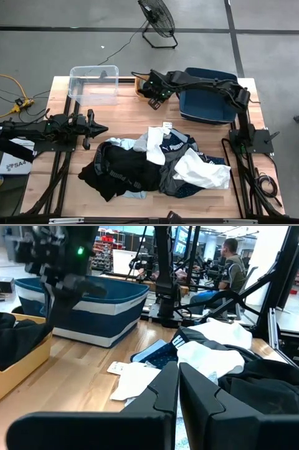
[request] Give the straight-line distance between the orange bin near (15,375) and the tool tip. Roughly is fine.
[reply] 343 mm.
